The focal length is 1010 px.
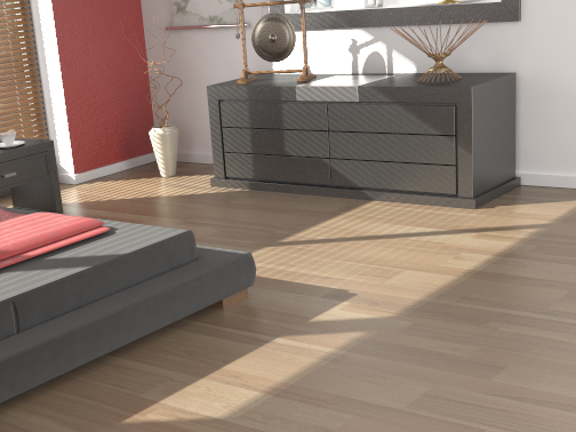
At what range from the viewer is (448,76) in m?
5.59

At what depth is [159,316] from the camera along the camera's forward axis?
3627 millimetres

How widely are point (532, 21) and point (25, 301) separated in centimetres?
326

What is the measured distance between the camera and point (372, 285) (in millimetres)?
4145

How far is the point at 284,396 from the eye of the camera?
313 centimetres

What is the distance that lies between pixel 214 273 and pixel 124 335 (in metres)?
0.52

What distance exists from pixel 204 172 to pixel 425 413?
3.95m

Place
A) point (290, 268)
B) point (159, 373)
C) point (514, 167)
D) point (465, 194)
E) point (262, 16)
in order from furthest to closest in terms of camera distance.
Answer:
point (262, 16), point (514, 167), point (465, 194), point (290, 268), point (159, 373)

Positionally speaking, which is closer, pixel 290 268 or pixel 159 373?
pixel 159 373

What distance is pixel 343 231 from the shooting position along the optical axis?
4988mm

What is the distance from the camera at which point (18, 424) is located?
119 inches

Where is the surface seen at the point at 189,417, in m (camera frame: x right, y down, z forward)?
(-0.30, 0.61, 3.01)

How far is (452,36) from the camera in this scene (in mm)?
5723

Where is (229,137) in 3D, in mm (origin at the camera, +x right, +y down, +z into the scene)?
(-353, -463, 6081)

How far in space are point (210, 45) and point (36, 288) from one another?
3.65 meters

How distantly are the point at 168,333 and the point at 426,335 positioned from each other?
0.94 m

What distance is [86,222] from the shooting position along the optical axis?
4.04 metres

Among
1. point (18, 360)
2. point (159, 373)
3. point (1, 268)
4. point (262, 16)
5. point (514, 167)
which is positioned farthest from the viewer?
point (262, 16)

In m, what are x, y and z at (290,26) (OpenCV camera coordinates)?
(0.01, -1.08, 5.95)

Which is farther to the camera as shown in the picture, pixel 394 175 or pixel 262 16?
pixel 262 16

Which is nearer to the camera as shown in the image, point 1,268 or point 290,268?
point 1,268

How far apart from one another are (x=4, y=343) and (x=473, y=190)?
2.80m

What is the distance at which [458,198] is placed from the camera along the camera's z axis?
526 cm
